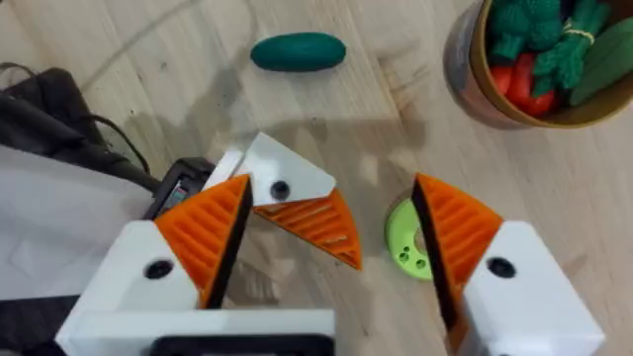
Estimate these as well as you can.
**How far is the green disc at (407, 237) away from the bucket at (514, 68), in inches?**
7.2

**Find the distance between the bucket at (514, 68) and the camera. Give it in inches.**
12.2

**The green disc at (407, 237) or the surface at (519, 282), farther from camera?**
green disc at (407, 237)

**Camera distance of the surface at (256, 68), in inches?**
14.2

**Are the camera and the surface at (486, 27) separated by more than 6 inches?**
Yes.

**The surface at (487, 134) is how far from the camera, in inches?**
14.7

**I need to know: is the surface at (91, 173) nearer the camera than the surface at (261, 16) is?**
Yes.

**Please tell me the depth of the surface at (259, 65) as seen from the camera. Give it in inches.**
13.7

